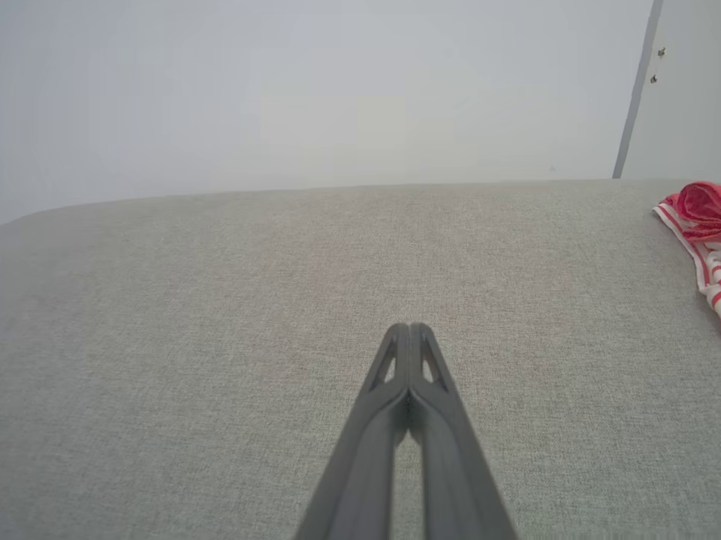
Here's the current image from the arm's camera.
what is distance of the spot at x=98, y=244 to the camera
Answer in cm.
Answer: It's 40 cm away.
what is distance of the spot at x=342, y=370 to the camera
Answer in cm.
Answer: It's 22 cm away.
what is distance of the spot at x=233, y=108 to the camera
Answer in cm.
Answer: It's 65 cm away.
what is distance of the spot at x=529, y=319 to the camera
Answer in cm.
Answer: It's 22 cm away.
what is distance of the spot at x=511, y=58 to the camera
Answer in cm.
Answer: It's 53 cm away.
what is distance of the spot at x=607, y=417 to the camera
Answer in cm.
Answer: It's 17 cm away.
